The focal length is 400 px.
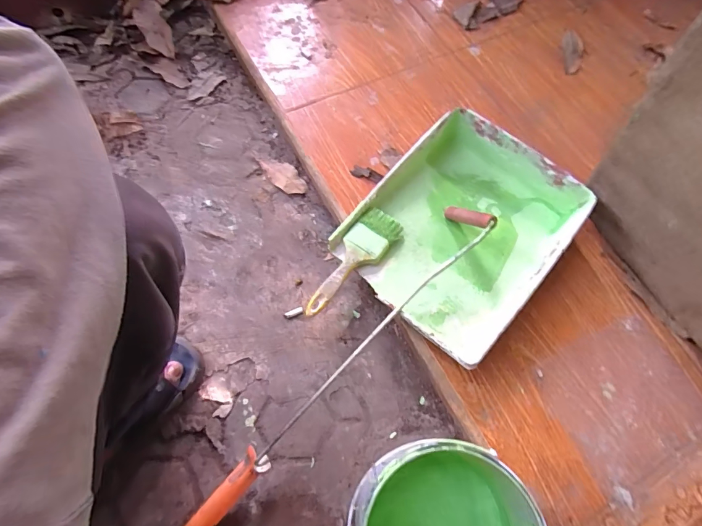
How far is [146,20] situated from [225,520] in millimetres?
967

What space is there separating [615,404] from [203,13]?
1.109m

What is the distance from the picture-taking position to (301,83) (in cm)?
80.6

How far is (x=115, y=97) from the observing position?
0.820 metres

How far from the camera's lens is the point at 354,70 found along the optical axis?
2.717 feet

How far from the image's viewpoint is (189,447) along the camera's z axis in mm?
560

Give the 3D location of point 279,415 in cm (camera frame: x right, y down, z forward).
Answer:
(-10.4, 22.2, 58.3)

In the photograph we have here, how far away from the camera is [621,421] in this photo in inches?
22.82

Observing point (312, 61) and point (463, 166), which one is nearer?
point (463, 166)

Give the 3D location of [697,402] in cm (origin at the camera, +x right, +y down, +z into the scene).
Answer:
(51.7, 20.9, 59.9)

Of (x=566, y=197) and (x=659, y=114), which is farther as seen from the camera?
(x=566, y=197)

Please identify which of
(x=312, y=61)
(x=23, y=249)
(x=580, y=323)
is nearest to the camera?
(x=23, y=249)

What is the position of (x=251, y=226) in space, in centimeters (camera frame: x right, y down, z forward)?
(-17.4, -6.4, 70.2)

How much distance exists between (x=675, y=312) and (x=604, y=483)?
0.279m

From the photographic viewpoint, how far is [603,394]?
59.3 centimetres

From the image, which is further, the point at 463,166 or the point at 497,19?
the point at 497,19

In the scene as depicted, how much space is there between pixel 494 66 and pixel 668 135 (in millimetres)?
409

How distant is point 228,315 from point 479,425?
40.7cm

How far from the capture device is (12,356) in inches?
6.87

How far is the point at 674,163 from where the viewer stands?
54.6cm

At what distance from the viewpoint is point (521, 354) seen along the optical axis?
1.993 feet

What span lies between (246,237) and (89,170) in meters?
0.449

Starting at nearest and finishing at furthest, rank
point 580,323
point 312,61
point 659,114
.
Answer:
point 659,114 → point 580,323 → point 312,61
